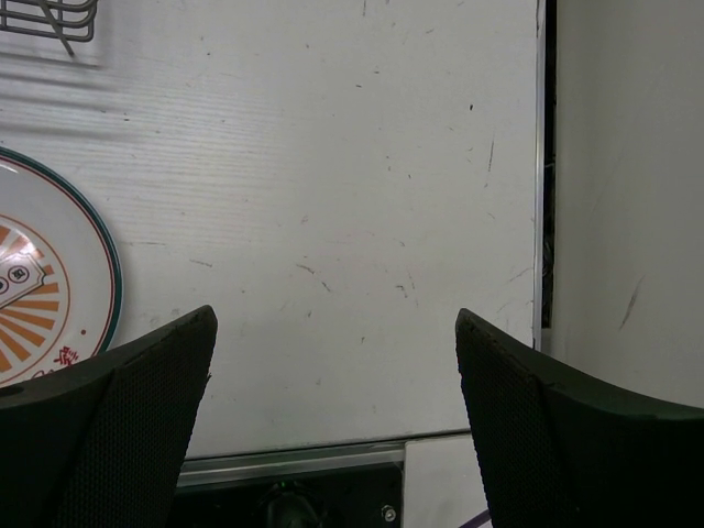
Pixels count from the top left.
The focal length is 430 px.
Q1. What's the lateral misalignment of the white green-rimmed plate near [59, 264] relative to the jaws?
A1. 0.185m to the left or so.

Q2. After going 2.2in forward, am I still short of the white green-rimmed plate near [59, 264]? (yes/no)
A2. yes

